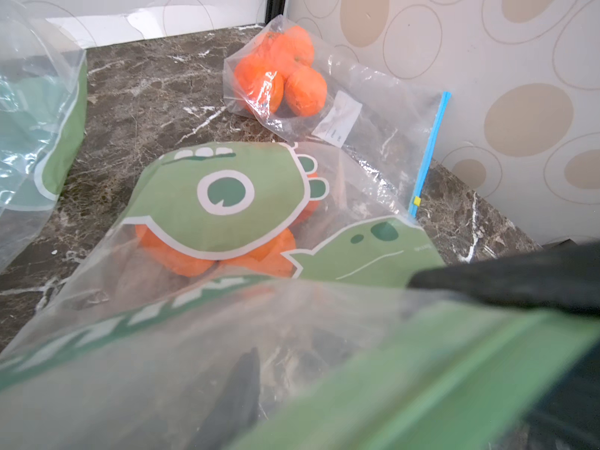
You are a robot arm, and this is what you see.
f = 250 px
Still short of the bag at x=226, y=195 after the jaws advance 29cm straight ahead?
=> no
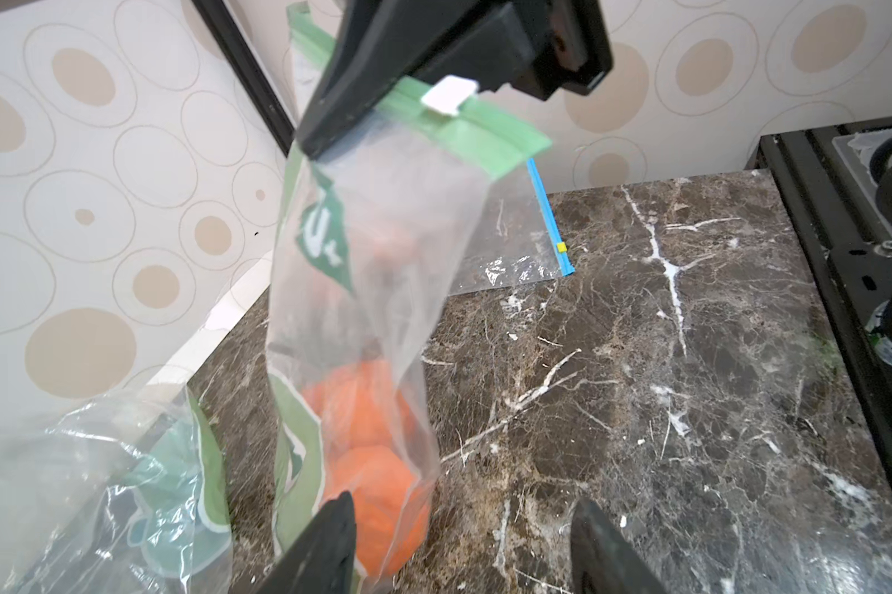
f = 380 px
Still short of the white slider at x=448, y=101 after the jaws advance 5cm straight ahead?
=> no
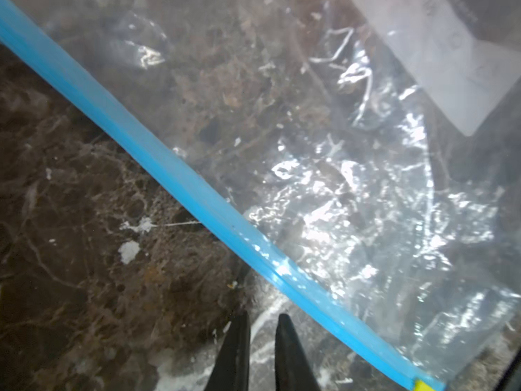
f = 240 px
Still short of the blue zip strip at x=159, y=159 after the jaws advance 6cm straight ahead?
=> no
